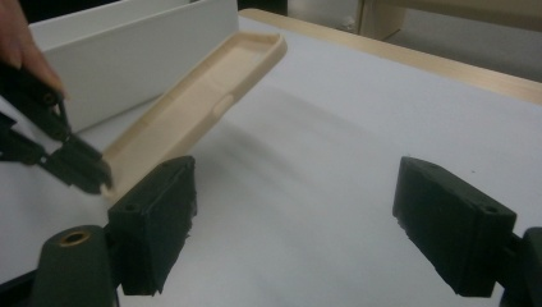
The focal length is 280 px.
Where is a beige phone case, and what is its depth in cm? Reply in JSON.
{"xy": [160, 137], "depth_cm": 22.1}
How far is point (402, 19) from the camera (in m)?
2.060
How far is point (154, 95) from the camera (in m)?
0.350
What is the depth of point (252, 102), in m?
0.333
